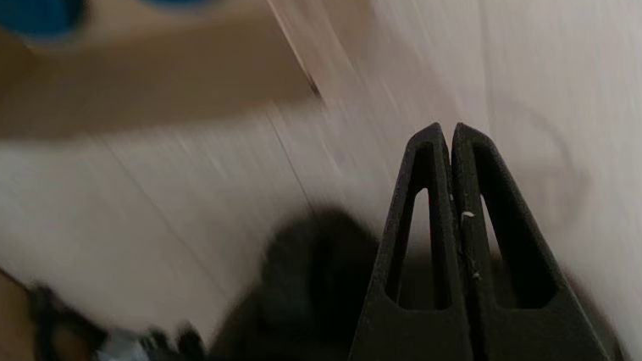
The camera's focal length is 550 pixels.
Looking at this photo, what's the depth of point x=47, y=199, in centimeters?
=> 74.6 centimeters
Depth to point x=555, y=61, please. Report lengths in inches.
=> 14.9 inches
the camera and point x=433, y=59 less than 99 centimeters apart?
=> yes
